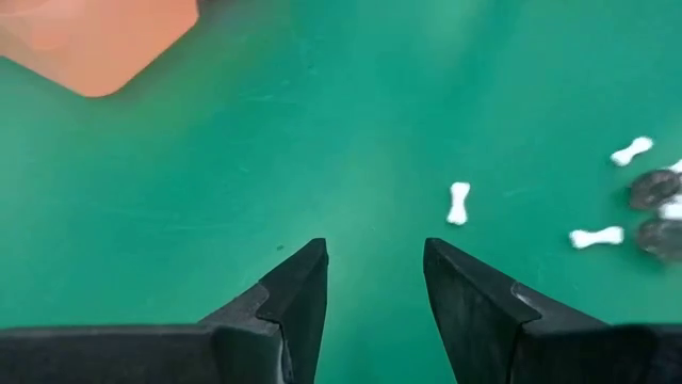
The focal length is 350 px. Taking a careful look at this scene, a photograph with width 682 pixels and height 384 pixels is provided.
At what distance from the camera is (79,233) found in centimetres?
18.2

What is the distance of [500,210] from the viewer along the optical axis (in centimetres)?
19.2

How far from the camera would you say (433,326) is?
16.2cm

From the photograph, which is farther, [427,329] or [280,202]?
[280,202]

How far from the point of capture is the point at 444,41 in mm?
255

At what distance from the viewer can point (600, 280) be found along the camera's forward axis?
0.174m

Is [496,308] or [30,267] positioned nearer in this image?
[496,308]

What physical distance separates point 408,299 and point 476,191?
75 millimetres

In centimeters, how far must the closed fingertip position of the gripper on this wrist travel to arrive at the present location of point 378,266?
7.0

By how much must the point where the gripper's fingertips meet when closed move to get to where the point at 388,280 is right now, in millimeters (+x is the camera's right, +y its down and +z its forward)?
(12, 24, 64)

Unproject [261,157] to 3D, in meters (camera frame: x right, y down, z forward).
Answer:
(-0.049, -0.022, 0.206)

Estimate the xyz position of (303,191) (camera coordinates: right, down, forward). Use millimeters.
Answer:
(-23, -2, 196)

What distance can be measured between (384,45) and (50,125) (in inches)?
8.90

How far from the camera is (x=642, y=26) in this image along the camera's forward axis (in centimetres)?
26.6

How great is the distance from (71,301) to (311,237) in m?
0.120

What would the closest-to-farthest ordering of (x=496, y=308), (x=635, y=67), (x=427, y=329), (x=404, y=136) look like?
1. (x=496, y=308)
2. (x=427, y=329)
3. (x=404, y=136)
4. (x=635, y=67)

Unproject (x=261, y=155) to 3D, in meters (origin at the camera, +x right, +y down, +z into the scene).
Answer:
(-0.050, -0.024, 0.206)

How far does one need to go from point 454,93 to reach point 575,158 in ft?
0.277

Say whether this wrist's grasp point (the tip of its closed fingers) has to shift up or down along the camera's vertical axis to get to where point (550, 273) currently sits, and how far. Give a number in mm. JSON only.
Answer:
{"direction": "down", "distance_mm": 21}

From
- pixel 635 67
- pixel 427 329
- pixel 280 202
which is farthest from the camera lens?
pixel 635 67

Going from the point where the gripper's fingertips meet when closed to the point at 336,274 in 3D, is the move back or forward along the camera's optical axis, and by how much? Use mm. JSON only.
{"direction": "forward", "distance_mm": 64}

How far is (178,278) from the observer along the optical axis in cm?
17.2

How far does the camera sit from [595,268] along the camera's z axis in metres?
0.176

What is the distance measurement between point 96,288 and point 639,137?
324mm

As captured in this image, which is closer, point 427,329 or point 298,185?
point 427,329

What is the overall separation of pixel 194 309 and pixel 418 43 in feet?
0.746

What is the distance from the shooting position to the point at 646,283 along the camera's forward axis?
173 millimetres
